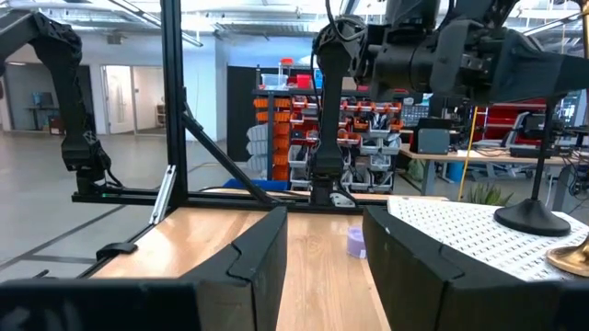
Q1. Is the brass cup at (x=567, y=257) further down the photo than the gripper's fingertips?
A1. Yes.

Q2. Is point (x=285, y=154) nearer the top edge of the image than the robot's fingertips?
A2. Yes.

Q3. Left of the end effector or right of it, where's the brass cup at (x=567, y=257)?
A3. It's right for the brass cup at (x=567, y=257).

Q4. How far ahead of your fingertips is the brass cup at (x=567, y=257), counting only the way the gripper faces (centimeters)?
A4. 10.3 cm.

